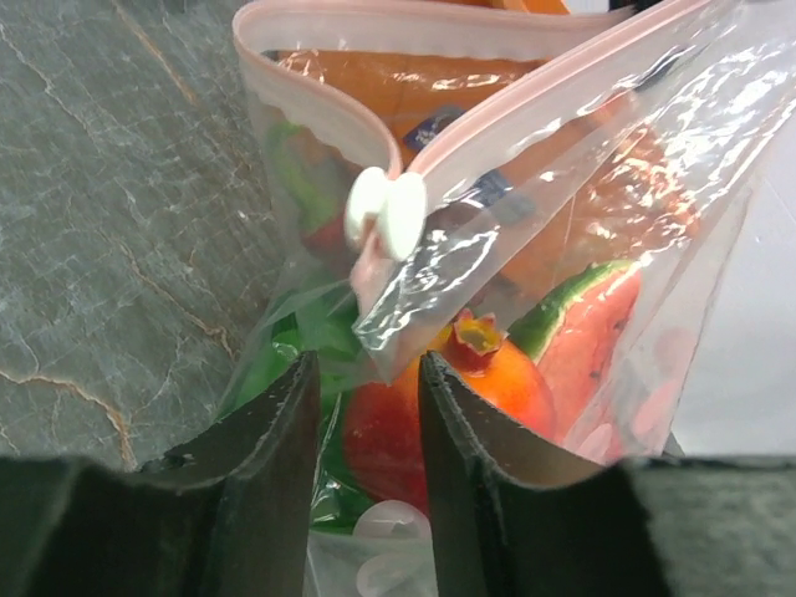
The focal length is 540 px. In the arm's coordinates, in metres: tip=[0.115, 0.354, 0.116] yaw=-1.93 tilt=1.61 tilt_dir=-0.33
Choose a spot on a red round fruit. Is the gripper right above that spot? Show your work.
Red round fruit: at (495, 379)
Where the gripper would land: (180, 478)
Gap right in the image ≈ 0.042 m
Gap up in the image ≈ 0.006 m
Image right, in the arm's axes = (cos(yaw), sin(yaw)) = (cos(-1.93), sin(-1.93)) = (-0.352, -0.936)
Image up, in the arm's axes = (-sin(yaw), cos(yaw)) = (0.936, -0.352)
Move = gap right · image right + gap up · image up = 0.042 · (-0.352, -0.936) + 0.006 · (0.936, -0.352) = (-0.009, -0.041) m
New position = tip + move = (0.115, 0.354) + (-0.009, -0.041) = (0.106, 0.313) m
Distance to move = √((-0.009)² + (-0.041)²) = 0.042 m
Lined up (within 0.02 m)? 0.042 ≥ 0.02, so no
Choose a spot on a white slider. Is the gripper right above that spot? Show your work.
White slider: at (384, 212)
Where the gripper would land: (180, 478)
Gap right in the image ≈ -0.042 m, after correcting for the viewing angle (in raw pixels, the point is right of the landing spot)
Gap up in the image ≈ -0.015 m, after correcting for the viewing angle (in raw pixels, the point is above the landing spot)
Image right, in the arm's axes = (cos(yaw), sin(yaw)) = (cos(-1.93), sin(-1.93)) = (-0.352, -0.936)
Image up, in the arm's axes = (-sin(yaw), cos(yaw)) = (0.936, -0.352)
Move = gap right · image right + gap up · image up = -0.042 · (-0.352, -0.936) + (-0.015) · (0.936, -0.352) = (0.001, 0.045) m
New position = tip + move = (0.115, 0.354) + (0.001, 0.045) = (0.116, 0.399) m
Distance to move = √(0.001² + 0.045²) = 0.045 m
Lined up (within 0.02 m)? 0.045 ≥ 0.02, so no
